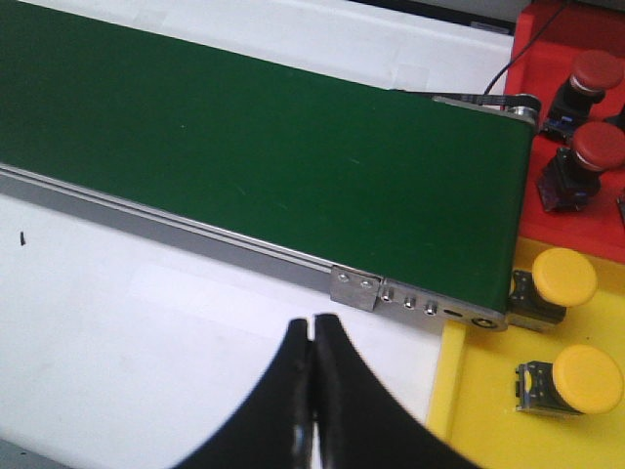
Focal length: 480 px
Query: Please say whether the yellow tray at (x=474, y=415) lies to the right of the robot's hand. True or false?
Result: True
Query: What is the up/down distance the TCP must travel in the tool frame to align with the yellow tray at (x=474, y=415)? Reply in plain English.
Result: You need 6.7 inches down.
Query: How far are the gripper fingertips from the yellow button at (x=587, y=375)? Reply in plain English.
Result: 8.8 inches, roughly.
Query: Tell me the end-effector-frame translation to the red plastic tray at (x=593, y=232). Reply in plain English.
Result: It's 8.8 inches to the right, 2.9 inches down and 10.5 inches forward in the gripper's frame.
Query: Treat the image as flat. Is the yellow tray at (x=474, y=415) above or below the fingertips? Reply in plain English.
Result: The yellow tray at (x=474, y=415) appears below the fingertips in the image.
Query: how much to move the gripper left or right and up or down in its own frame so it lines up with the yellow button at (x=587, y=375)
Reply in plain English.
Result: To line the gripper up with the yellow button at (x=587, y=375) in its own frame, it should move 5.9 inches to the right and 4.1 inches down.
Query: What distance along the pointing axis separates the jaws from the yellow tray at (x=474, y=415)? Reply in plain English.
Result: About 6.7 inches along the axis.
